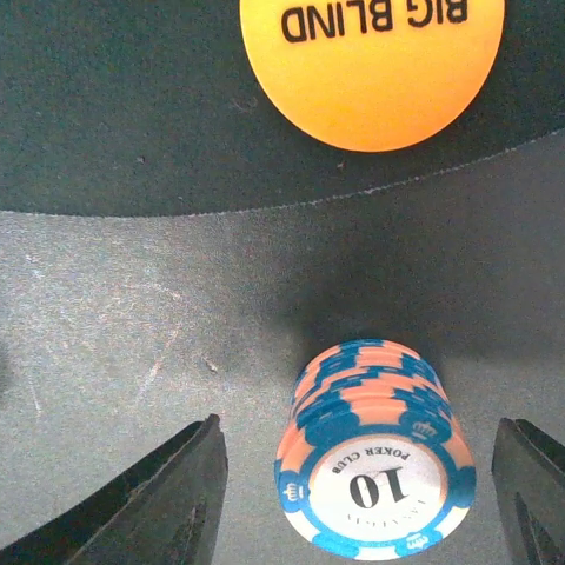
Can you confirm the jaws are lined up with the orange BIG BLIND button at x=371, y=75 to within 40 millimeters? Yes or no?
no
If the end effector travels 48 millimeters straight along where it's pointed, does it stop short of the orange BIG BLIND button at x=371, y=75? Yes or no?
no
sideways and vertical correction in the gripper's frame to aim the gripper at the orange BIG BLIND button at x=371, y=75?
1 millimeter to the right, 69 millimeters up
